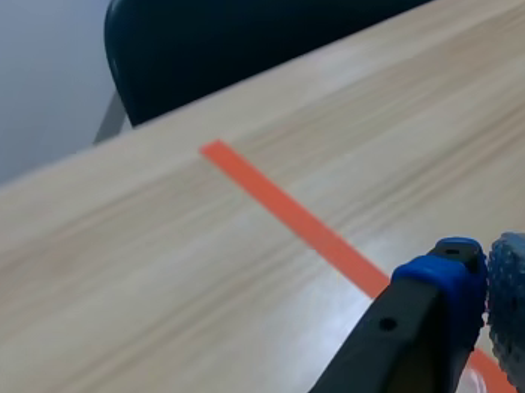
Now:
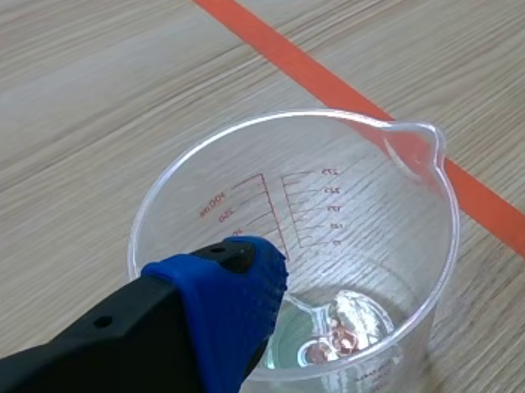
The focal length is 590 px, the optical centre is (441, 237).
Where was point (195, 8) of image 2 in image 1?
[254, 204]
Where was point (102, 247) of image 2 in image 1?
out of view
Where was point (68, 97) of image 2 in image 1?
[148, 297]
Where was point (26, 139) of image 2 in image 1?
[113, 340]
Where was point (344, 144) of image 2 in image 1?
hidden
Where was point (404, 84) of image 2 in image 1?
hidden
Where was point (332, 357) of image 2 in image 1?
out of view
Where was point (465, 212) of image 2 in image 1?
out of view
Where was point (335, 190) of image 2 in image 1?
out of view
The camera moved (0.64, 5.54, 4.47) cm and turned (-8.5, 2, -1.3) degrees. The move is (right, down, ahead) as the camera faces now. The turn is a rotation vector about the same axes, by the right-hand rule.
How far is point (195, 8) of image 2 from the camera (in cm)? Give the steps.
Same point in image 1: (254, 204)
Lens distortion: small
Without the rotation = (254, 204) rotated by (8.5, -2, 1.3) degrees = (229, 109)
Parallax in y = 109 - 8 = 101 px
Pixels from centre = 109 - 237 = -128 px
Depth = (focal length * move down - pixels from centre * move ahead) / parallax = (590 * 5.54 - (-128) * 4.47) / 101 = (3268.6 - (-572.16)) / 101 = 3840.76 / 101 = 38.0 cm
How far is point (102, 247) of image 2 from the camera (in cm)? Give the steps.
Same point in image 1: out of view, so can't triangulate
Estimated depth ≈ 26.3 cm
